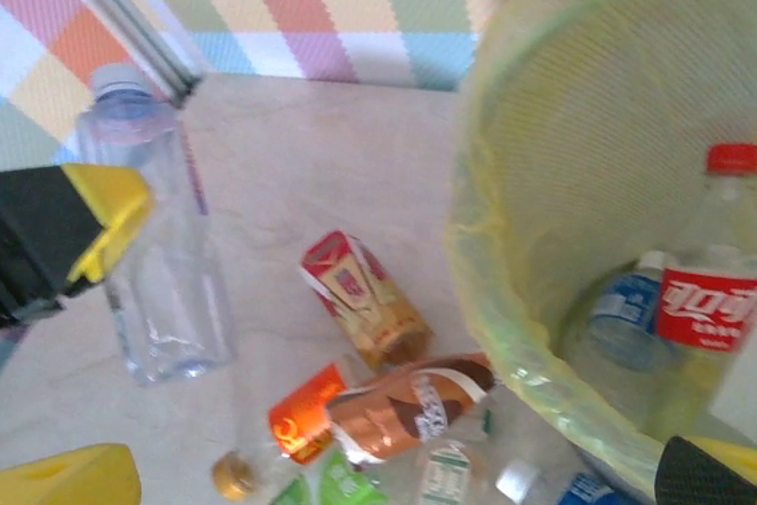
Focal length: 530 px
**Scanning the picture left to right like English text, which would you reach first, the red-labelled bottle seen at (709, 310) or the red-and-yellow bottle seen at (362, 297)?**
the red-and-yellow bottle

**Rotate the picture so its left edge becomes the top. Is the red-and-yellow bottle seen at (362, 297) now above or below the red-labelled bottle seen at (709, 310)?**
above

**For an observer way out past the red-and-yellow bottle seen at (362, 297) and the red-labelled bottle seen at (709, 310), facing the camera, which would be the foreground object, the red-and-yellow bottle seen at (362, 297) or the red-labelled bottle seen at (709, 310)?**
the red-and-yellow bottle

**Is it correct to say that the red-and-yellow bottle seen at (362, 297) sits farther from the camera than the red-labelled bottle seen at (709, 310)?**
yes

